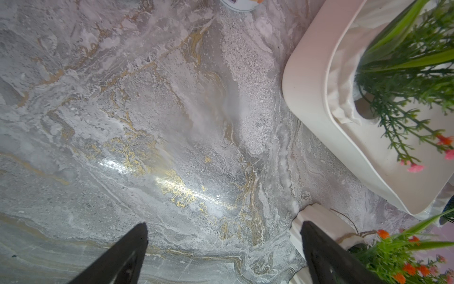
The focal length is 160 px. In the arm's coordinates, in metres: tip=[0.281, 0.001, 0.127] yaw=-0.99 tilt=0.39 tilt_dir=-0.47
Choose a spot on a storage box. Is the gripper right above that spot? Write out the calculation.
Storage box: pixel (307, 93)
Where the gripper would land: (194, 157)
Gap right in the image ≈ 0.108 m
Gap up in the image ≈ 0.072 m
Image right, in the arm's axes = (cos(yaw), sin(yaw)) = (cos(-0.99), sin(-0.99)) = (0.549, -0.836)
Image up, in the arm's axes = (-sin(yaw), cos(yaw)) = (0.836, 0.549)
Move = gap right · image right + gap up · image up = 0.108 · (0.549, -0.836) + 0.072 · (0.836, 0.549) = (0.119, -0.051) m
Goal = tip + move = (0.281, 0.001) + (0.119, -0.051) = (0.400, -0.050) m
Distance to move = √(0.119² + (-0.051)²) = 0.129 m
Lined up (within 0.02 m)? 0.129 ≥ 0.02, so no
